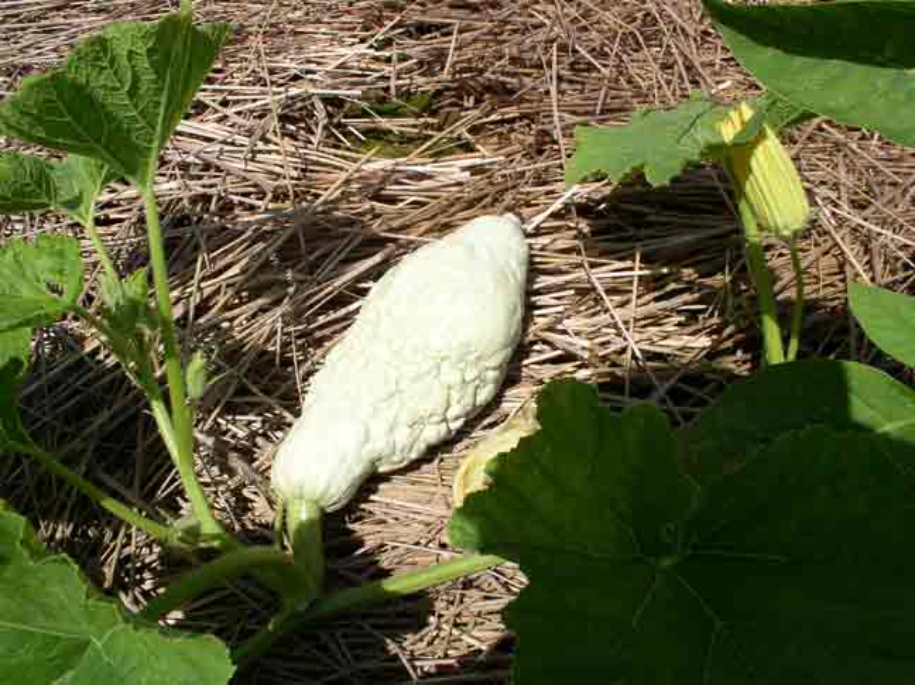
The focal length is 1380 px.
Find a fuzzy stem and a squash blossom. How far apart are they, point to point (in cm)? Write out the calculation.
Fuzzy stem: pixel (175, 373), depth ≈ 76.6 cm
Squash blossom: pixel (766, 177), depth ≈ 77.6 cm
Difference in the image plane ≈ 34.9 cm
Depth difference = 77.6 - 76.6 = 1.0 cm
Distance = √(difference in the image plane² + depth difference²) = √(34.9² + 1.0²) = 34.9 cm
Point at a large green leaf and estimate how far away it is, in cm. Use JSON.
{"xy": [671, 139], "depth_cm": 80.2}
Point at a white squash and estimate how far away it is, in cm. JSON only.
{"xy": [408, 365], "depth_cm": 85.8}
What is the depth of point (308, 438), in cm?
84.2
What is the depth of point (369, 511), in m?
0.875
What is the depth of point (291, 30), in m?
1.111
